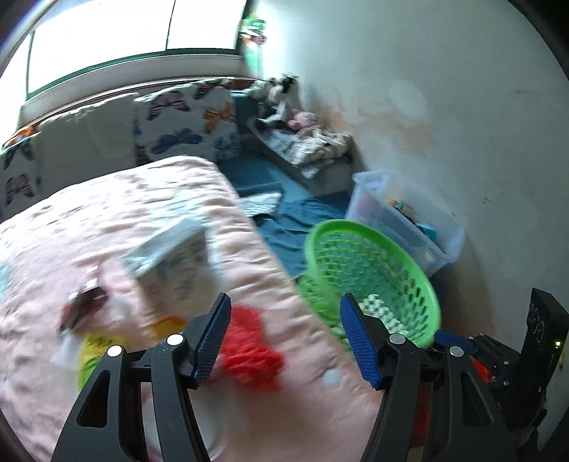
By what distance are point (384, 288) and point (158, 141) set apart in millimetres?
1101

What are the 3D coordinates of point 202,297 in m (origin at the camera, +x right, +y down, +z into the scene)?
(-0.091, 0.062, 0.229)

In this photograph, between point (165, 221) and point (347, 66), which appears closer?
point (165, 221)

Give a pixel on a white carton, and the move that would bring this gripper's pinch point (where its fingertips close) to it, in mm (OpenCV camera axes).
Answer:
(177, 263), offset (-120, -11, 98)

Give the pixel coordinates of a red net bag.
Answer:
(249, 348)

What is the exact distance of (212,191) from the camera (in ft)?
1.312

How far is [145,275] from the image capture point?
19.1 cm

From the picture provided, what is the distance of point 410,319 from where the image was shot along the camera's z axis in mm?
350

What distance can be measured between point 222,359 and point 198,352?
4.86 inches

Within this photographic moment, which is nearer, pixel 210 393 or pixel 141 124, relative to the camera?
pixel 210 393

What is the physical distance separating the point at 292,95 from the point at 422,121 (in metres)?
0.739

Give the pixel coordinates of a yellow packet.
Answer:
(92, 352)

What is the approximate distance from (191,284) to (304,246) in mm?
563

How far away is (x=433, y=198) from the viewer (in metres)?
0.745

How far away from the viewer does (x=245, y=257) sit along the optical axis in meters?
0.308

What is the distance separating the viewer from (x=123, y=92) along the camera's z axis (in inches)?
34.55

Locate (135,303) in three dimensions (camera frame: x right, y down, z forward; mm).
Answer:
(-185, 77, 220)

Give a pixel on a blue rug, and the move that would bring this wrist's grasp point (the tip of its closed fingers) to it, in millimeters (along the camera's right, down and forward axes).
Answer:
(284, 227), offset (4, -88, 682)

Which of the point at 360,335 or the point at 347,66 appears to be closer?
the point at 360,335

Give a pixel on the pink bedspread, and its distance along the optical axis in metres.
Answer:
(106,213), 0.306 metres

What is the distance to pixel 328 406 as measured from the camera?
18.5 cm

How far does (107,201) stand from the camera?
1.073ft
